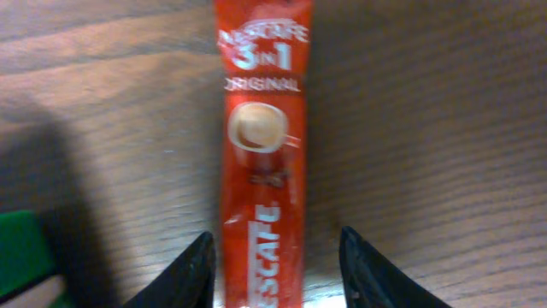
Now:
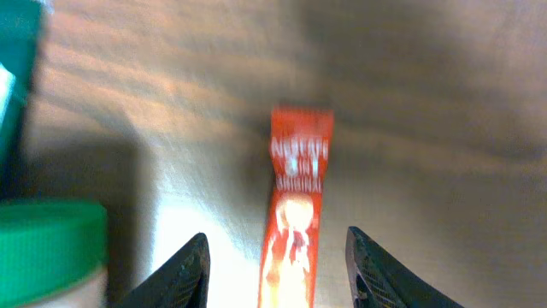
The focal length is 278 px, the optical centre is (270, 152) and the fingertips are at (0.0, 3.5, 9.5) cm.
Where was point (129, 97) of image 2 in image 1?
[27, 74]
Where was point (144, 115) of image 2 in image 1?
[51, 87]
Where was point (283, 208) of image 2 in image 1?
[240, 121]
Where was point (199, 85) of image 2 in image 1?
[96, 23]
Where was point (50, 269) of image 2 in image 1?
out of view
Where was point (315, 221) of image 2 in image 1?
[294, 136]
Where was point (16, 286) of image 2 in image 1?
out of view
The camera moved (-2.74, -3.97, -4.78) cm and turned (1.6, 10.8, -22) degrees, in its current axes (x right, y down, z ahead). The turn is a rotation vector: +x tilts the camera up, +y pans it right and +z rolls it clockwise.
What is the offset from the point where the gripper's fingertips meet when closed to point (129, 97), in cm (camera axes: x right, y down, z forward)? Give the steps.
In image 1: (27, 74)
Lens distortion: small
Without the rotation = (27, 74) rotated by (-1.6, -10.8, 22) degrees = (-20, -44)
Parallax in x = -20 - 129 = -149 px
Pixels from centre = -20 - 270 = -290 px
Depth = (focal length × move right - pixels from centre × move ahead) / parallax = (278 × (-2.74) - (-290) × (-4.78)) / (-149) = (-761.72 - 1386.2) / (-149) = -2147.92 / (-149) = 14.4 cm
Right of the camera = (x - centre x) × depth / focal length = (129 - 270) × 14.4 / 278 = -7.3 cm
Down from the camera = (y - centre y) × depth / focal length = (97 - 152) × 14.4 / 278 = -2.8 cm
From the fingertips = (right, down, depth) - fingertips = (-7.3, -2.8, 14.4) - (0.0, 3.5, 9.5) = (-7.3, -6.3, 4.9) cm
Between the fingers? no
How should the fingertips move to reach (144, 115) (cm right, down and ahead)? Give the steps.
In image 1: (51, 87)
Lens distortion: small
Without the rotation = (51, 87) rotated by (-1.6, -10.8, 22) degrees = (5, -17)
Parallax in x = 5 - 144 = -139 px
Pixels from centre = 5 - 270 = -265 px
Depth = (focal length × move right - pixels from centre × move ahead) / parallax = (278 × (-2.74) - (-265) × (-4.78)) / (-139) = (-761.72 - 1266.7) / (-139) = -2028.42 / (-139) = 14.6 cm
Right of the camera = (x - centre x) × depth / focal length = (144 - 270) × 14.6 / 278 = -6.6 cm
Down from the camera = (y - centre y) × depth / focal length = (115 - 152) × 14.6 / 278 = -1.9 cm
From the fingertips = (right, down, depth) - fingertips = (-6.6, -1.9, 14.6) - (0.0, 3.5, 9.5) = (-6.6, -5.4, 5.1) cm
Between the fingers? no
